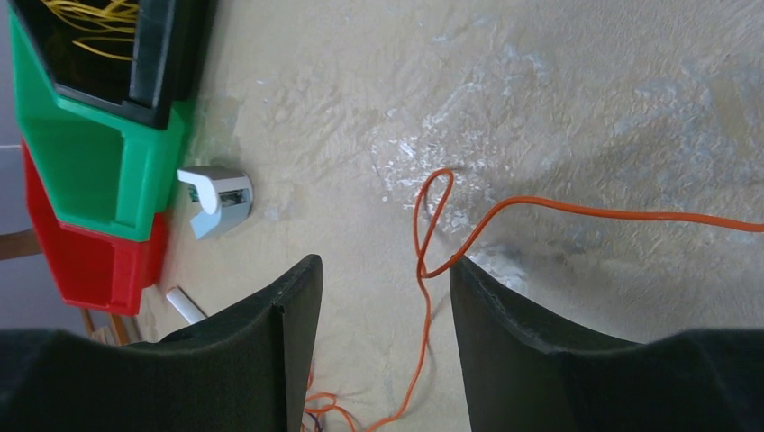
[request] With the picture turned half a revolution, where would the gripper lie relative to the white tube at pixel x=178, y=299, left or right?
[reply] Left.
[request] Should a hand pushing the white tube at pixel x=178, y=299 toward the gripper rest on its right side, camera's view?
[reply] No.
